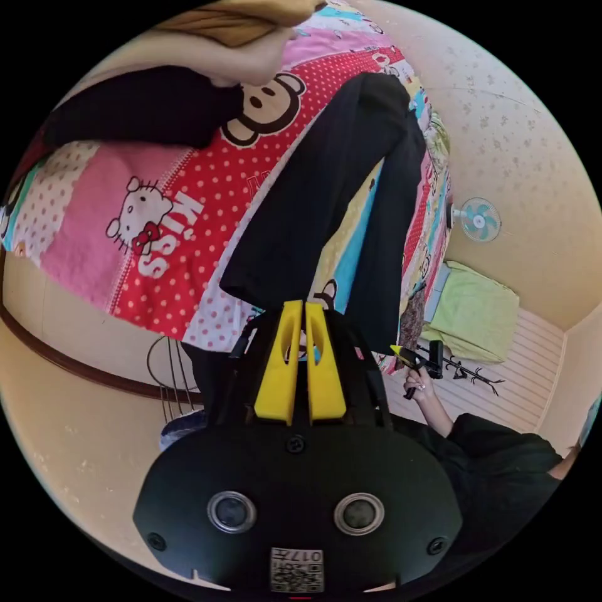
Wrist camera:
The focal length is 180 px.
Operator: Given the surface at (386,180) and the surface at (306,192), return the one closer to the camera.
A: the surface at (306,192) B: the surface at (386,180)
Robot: A
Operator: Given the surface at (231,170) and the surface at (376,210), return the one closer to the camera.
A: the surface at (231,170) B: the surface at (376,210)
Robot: A
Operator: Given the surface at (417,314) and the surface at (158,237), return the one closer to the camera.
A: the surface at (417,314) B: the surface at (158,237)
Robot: B
